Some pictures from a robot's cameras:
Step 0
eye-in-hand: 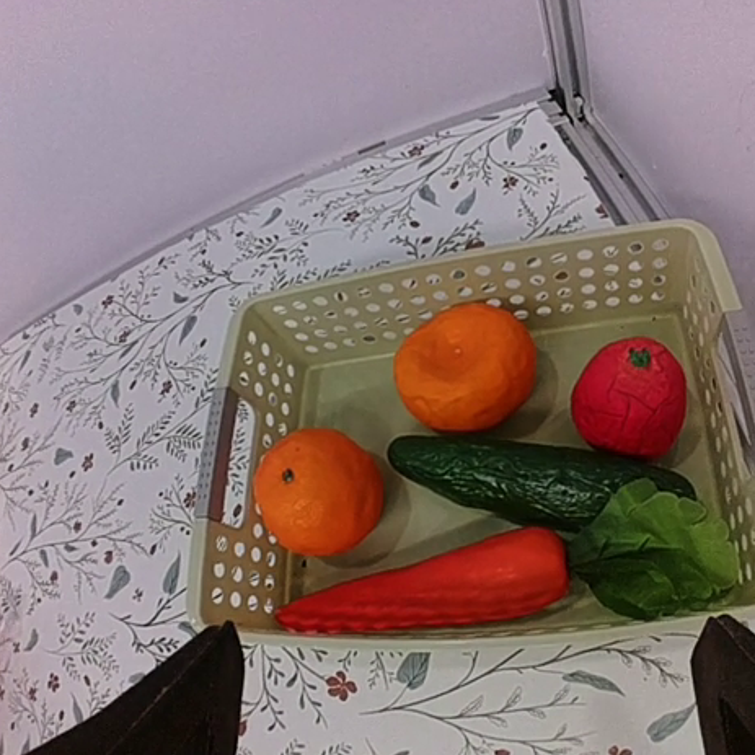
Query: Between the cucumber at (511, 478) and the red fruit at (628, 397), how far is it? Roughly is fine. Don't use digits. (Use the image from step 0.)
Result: seventy-four millimetres
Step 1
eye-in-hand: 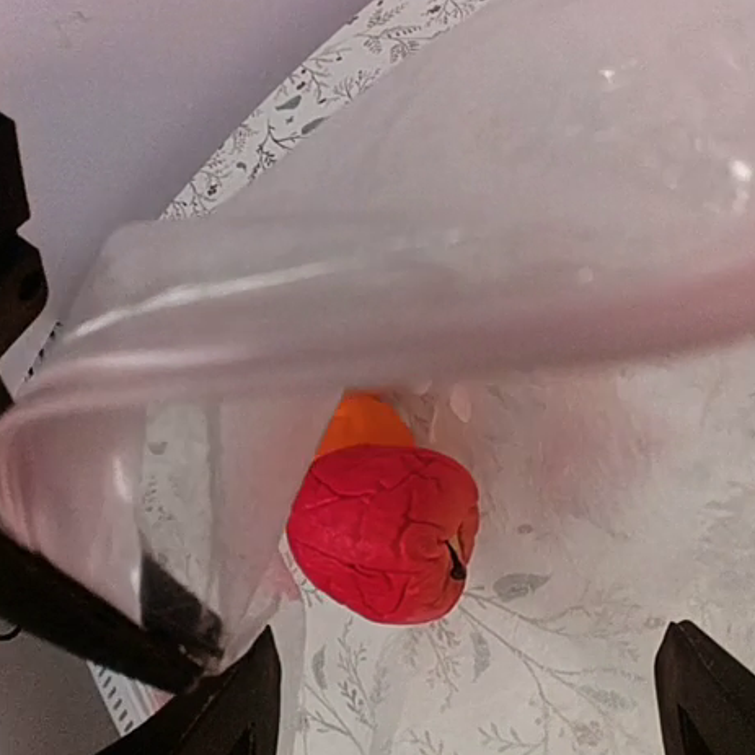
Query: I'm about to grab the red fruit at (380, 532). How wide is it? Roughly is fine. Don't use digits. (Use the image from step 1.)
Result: sixty-three millimetres
